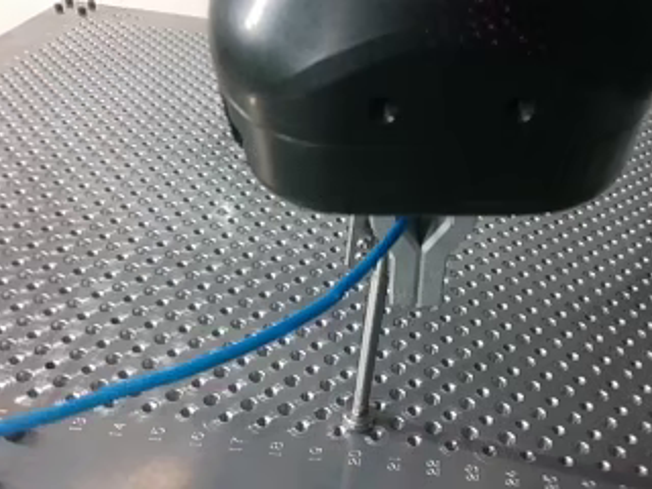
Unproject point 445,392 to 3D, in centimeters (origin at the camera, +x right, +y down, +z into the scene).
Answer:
(6.8, 8.5, 34.8)

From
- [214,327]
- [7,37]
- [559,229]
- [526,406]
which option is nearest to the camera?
[526,406]

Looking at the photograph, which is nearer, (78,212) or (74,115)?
(78,212)

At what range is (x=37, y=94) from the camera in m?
0.625

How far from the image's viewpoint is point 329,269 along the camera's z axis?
1.426ft

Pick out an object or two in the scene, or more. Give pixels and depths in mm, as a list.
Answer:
- slim upright steel post (367, 357): 299 mm
- perforated metal counter (591, 337): 395 mm

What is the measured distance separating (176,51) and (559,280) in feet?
1.738

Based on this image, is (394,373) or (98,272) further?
(98,272)

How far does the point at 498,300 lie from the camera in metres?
0.419

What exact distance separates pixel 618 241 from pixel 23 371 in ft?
1.417

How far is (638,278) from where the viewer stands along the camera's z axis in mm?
452

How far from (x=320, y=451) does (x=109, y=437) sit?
10.5cm

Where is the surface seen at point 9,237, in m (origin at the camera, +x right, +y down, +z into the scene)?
(-0.215, -0.005, 0.439)

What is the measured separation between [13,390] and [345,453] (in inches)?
6.93

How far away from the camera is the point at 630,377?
1.211 ft

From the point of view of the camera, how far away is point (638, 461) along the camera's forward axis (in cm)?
31.7

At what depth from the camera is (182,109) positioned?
0.627 m

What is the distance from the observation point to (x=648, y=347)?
0.390 m
